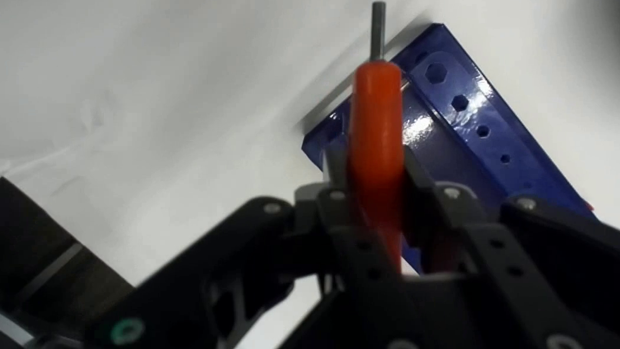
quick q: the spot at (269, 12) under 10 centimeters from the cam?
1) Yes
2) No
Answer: 2) No
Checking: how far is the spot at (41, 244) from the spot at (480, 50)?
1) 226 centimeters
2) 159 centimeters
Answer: 2) 159 centimeters
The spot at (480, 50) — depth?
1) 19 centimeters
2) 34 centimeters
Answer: 2) 34 centimeters
